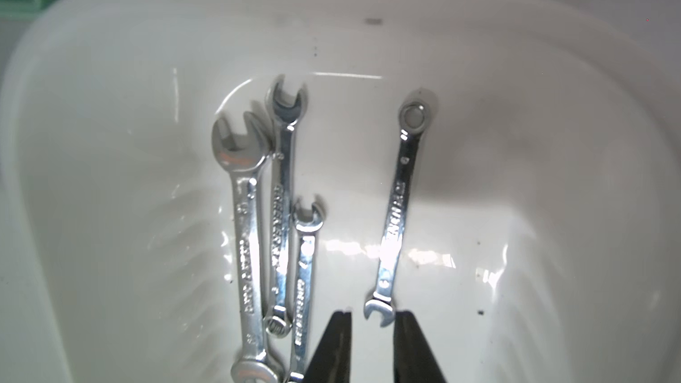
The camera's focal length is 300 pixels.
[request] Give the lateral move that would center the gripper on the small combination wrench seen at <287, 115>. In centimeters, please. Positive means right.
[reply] -3
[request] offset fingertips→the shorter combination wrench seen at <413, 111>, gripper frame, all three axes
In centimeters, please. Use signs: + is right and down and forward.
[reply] [2, -5, 5]
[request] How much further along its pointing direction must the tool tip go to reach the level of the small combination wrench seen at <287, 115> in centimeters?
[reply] 6
